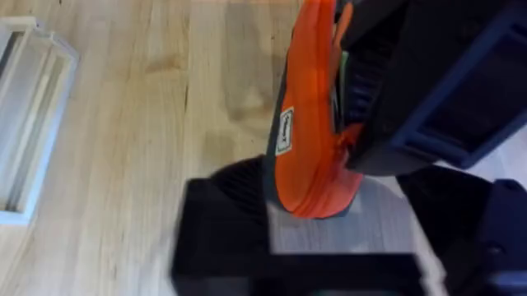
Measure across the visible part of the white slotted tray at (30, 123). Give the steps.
Actual size ≈ 16.1 cm
Opposite edges: (39, 28), (39, 195)
Size in pixels = 195 - 28 = 167 px
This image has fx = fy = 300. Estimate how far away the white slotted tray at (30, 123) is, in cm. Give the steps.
Depth = focal length × actual size / size in pixels = 300 × 16.1 / 167 = 28.9 cm
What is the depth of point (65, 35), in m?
0.349
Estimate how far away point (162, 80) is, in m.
0.324
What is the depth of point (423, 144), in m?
0.086
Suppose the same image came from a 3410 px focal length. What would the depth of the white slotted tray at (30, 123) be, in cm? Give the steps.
Depth = focal length × actual size / size in pixels = 3410 × 16.1 / 167 = 328.7 cm
